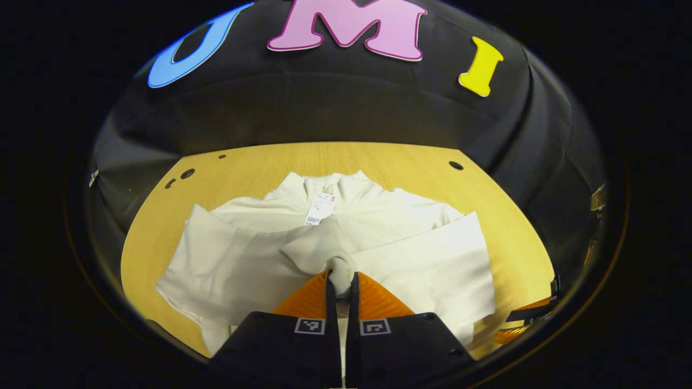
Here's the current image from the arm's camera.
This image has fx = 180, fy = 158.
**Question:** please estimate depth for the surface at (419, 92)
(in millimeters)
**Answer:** Around 345 millimeters.

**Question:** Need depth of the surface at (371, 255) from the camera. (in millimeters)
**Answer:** 226 millimeters.

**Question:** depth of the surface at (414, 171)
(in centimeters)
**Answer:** 42.1 centimeters or so.

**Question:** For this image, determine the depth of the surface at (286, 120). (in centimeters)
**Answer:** 41.1 centimeters or so.

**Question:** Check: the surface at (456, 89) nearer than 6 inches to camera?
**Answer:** No

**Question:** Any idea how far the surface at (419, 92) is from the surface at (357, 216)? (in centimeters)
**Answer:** Roughly 40.2 centimeters.

